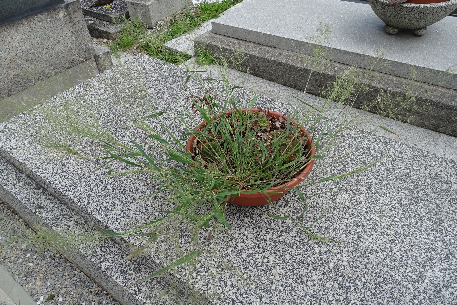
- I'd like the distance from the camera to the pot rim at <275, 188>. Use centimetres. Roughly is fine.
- About 95 centimetres
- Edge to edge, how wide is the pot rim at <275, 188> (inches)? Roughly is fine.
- About 13 inches
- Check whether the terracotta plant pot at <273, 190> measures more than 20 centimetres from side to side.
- Yes
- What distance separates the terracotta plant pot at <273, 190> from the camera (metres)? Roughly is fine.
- About 0.97 metres
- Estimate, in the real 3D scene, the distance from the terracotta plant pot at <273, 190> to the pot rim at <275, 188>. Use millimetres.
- About 17 millimetres
